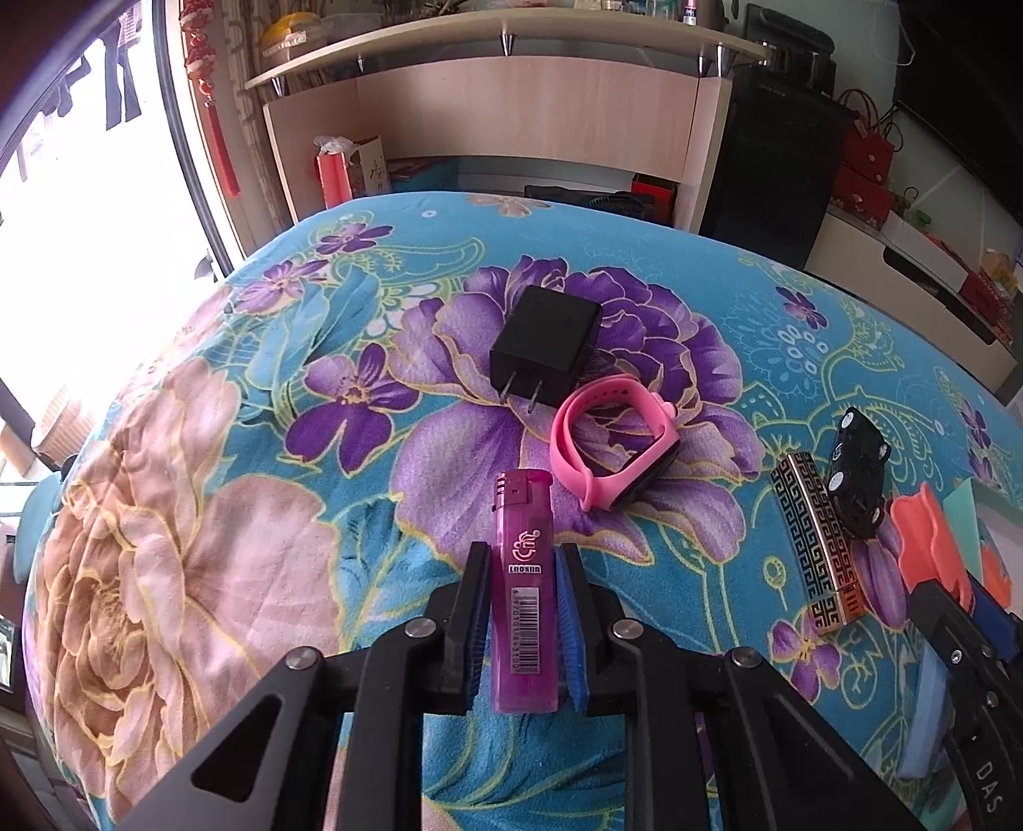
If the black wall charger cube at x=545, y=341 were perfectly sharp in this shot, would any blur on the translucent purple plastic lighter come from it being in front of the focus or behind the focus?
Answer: in front of the focus
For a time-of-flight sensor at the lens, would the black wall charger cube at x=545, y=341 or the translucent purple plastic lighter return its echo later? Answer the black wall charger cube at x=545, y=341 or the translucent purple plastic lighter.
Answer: the black wall charger cube
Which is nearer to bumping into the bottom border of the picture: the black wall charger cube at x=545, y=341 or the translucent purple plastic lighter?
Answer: the translucent purple plastic lighter
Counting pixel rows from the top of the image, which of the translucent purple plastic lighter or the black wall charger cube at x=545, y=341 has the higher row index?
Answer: the translucent purple plastic lighter
